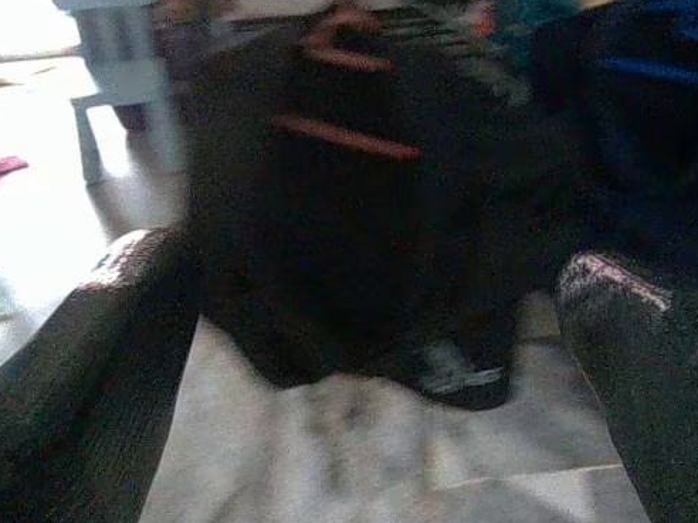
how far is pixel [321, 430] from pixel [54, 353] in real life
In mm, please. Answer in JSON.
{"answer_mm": 972}
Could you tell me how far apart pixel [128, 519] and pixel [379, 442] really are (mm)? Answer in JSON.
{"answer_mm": 947}
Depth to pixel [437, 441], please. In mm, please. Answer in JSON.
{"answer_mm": 983}
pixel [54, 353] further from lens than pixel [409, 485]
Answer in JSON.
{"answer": false}
